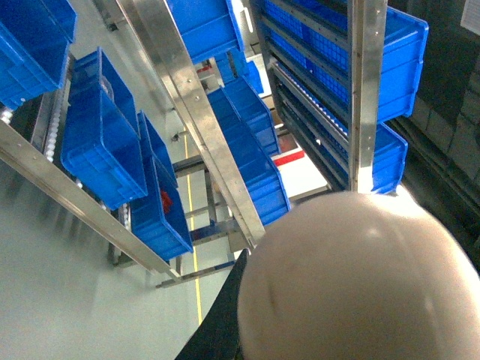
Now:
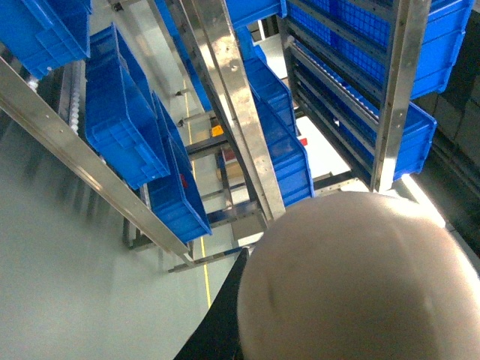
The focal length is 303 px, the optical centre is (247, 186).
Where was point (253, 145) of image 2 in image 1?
[224, 169]
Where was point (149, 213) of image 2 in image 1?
[127, 233]
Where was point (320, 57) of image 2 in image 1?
[298, 79]
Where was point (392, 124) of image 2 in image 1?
[362, 146]
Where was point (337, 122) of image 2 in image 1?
[318, 141]
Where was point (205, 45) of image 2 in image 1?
[167, 78]
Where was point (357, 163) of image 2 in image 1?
[337, 181]
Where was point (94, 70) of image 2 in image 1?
[77, 94]
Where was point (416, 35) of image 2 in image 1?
[374, 65]
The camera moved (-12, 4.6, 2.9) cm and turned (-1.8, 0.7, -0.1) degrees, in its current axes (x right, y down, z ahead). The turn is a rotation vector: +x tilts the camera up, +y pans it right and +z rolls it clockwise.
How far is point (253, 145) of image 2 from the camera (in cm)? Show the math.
In image 1: (224, 169)
Lens distortion: small
Corrected for the turn = (224, 169) rotated by (1.8, -0.7, 0.1) degrees = (220, 159)
Disparity in x = 220 - 253 = -33 px
Pixels from centre = 220 - 247 = -27 px
Depth = (focal length × move right - pixels from centre × move ahead) / disparity = (303 × (-12) - (-27) × 2.9) / (-33) = (-3636 - (-78.3)) / (-33) = -3557.7 / (-33) = 107.8 cm
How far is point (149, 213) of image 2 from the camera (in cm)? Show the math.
In image 1: (127, 233)
Lens distortion: small
Corrected for the turn = (127, 233) rotated by (1.8, -0.7, 0.1) degrees = (123, 223)
Disparity in x = 123 - 149 = -26 px
Pixels from centre = 123 - 247 = -124 px
Depth = (focal length × move right - pixels from centre × move ahead) / disparity = (303 × (-12) - (-124) × 2.9) / (-26) = (-3636 - (-359.6)) / (-26) = -3276.4 / (-26) = 126.0 cm
